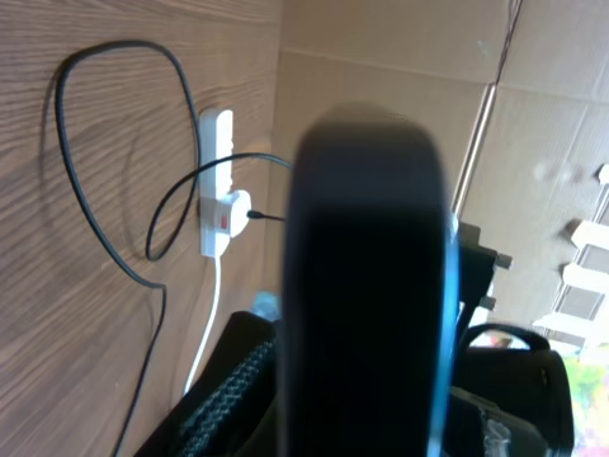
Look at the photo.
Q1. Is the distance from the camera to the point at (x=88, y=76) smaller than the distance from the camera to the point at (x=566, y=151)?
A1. yes

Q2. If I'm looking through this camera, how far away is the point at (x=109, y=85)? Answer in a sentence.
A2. From where the picture was taken, the point at (x=109, y=85) is about 32.3 cm away.

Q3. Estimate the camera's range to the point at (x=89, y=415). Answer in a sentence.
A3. The estimated depth of the point at (x=89, y=415) from the camera is 37.3 cm.

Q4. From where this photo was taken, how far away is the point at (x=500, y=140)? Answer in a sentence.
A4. Judging by eye, the point at (x=500, y=140) is 83.1 cm from the camera.

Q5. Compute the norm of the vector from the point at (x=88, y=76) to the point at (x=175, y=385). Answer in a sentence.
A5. A straight line from the point at (x=88, y=76) to the point at (x=175, y=385) would be 42.3 cm long.

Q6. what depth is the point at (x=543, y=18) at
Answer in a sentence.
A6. Measured from the camera, the point at (x=543, y=18) is 72.9 cm away.

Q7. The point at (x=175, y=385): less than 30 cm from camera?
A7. no

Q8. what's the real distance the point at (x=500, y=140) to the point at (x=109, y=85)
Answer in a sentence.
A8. The direct distance between the point at (x=500, y=140) and the point at (x=109, y=85) works out to 75.6 cm.

